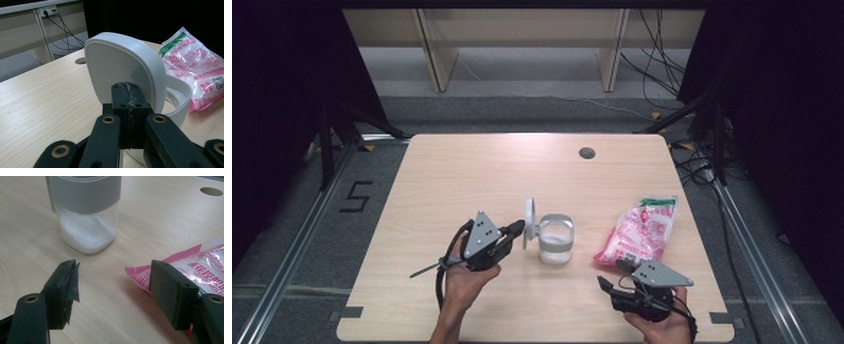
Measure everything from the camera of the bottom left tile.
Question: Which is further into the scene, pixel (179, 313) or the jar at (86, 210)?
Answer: the jar at (86, 210)

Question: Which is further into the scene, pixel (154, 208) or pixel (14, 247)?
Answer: pixel (154, 208)

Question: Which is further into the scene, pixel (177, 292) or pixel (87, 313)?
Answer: pixel (87, 313)

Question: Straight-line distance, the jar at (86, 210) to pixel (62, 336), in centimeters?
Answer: 13.1 centimeters

